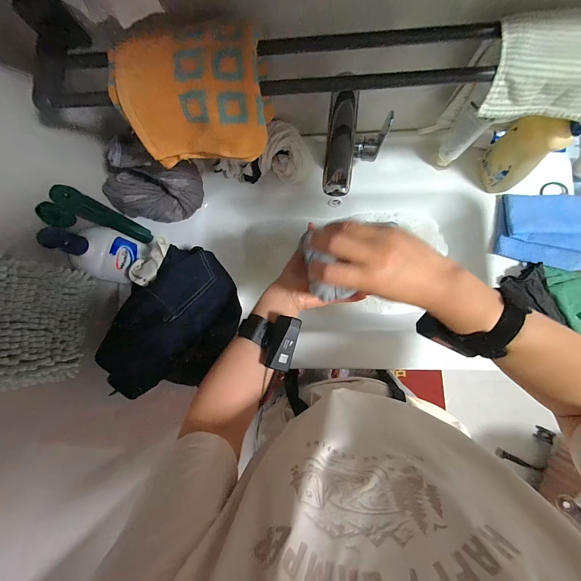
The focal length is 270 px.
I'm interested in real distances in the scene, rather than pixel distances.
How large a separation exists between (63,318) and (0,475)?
18.9 cm

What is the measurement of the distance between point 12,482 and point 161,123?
0.48m

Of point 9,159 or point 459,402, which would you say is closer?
point 9,159

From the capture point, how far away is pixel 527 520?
0.19 metres

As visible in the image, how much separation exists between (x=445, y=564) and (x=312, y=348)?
0.45m

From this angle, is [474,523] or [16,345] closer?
[474,523]

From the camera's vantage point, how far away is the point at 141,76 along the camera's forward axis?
1.049 feet

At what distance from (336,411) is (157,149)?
15.96 inches

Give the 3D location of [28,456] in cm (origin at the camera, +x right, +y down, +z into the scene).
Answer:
(-34.1, 21.6, 37.2)

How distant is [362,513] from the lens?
0.21 meters

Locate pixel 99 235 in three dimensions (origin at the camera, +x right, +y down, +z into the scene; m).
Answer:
(-0.304, -0.089, 0.447)

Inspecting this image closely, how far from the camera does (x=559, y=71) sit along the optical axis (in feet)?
0.92

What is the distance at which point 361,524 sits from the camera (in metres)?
0.20

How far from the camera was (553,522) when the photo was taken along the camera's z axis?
0.19m

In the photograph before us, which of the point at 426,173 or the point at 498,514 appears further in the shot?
the point at 426,173

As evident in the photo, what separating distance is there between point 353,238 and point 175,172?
1.293 ft

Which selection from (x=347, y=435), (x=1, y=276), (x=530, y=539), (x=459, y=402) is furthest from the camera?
(x=459, y=402)

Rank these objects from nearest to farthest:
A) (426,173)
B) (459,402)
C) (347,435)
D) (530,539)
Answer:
(530,539)
(347,435)
(426,173)
(459,402)

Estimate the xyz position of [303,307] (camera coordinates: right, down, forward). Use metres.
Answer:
(0.021, 0.025, 0.411)

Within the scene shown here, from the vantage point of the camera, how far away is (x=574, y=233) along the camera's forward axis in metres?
0.48

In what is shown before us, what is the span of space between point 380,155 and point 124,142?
1.532 feet

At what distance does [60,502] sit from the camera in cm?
42.4

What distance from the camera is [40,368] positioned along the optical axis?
1.184 ft
